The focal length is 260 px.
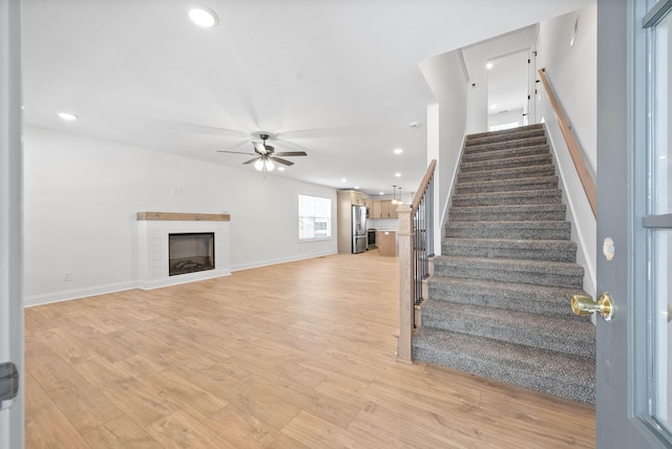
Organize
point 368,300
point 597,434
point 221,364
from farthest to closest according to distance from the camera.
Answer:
point 368,300, point 221,364, point 597,434

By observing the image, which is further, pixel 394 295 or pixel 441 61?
pixel 394 295

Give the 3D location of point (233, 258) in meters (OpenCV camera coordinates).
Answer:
(-2.39, 0.80, 6.07)

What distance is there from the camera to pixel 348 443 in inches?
51.1

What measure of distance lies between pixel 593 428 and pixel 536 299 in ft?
2.74

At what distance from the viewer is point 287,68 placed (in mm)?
2246

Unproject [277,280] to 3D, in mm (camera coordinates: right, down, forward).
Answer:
(-1121, 1081, 5000)

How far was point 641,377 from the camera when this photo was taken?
51 centimetres

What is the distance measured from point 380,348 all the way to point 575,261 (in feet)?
5.97

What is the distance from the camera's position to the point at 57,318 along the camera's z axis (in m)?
3.02

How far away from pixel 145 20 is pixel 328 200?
25.0ft

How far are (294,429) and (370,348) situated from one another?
998 mm

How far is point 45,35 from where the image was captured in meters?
1.81

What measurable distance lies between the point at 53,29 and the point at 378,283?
4628 millimetres

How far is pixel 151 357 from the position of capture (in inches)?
84.0

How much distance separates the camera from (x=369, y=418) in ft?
4.80

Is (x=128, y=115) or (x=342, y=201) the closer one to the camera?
(x=128, y=115)

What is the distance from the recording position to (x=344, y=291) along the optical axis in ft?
13.7

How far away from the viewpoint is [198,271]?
516 cm

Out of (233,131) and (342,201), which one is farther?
(342,201)

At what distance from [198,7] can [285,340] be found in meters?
2.56

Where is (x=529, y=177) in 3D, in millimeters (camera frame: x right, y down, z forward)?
(2338, -564, 3137)

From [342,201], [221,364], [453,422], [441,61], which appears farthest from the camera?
[342,201]
